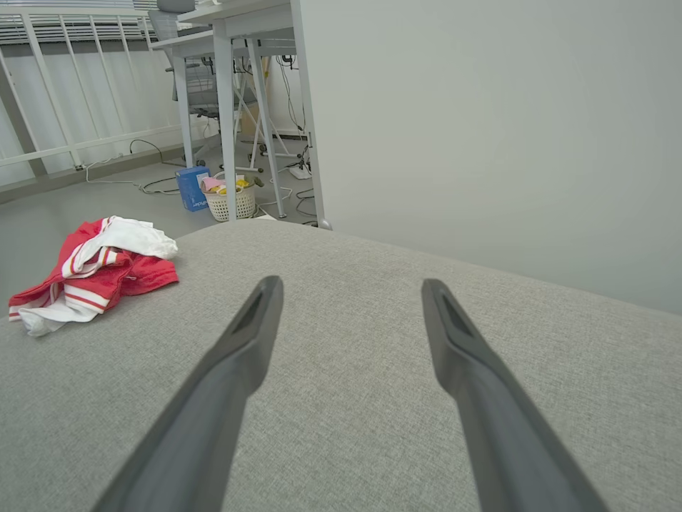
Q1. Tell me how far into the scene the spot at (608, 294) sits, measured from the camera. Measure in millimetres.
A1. 520 mm

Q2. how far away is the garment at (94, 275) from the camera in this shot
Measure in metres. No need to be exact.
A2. 0.38 m

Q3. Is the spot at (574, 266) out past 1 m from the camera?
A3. no

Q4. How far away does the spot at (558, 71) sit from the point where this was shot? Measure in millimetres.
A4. 450 mm

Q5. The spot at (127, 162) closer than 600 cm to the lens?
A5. yes

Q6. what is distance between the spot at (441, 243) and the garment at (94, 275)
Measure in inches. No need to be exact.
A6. 22 in

